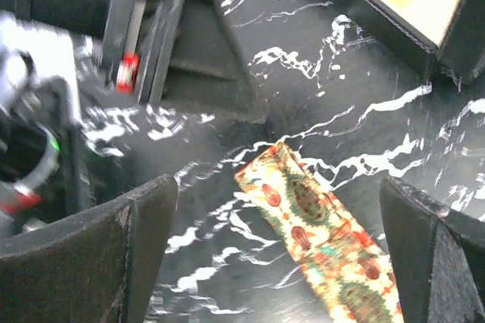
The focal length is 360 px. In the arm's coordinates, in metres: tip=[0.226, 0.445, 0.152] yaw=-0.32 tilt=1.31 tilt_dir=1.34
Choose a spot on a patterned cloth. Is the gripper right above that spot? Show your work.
Patterned cloth: at (342, 261)
Spot straight below the gripper: (334, 233)
Gap right in the image ≈ 0.005 m
Gap up in the image ≈ -0.021 m
Image right, in the arm's axes = (cos(yaw), sin(yaw)) = (cos(-0.32), sin(-0.32)) = (0.949, -0.315)
Image up, in the arm's axes = (-sin(yaw), cos(yaw)) = (0.315, 0.949)
Move = gap right × image right + gap up × image up = 0.005 × (0.949, -0.315) + (-0.021) × (0.315, 0.949) = (-0.002, -0.022) m
Target = tip + move = (0.226, 0.445) + (-0.002, -0.022) = (0.224, 0.423) m
Distance to move = √((-0.002)² + (-0.022)²) = 0.022 m
Lined up (within 0.02 m)? 0.022 ≥ 0.02, so no
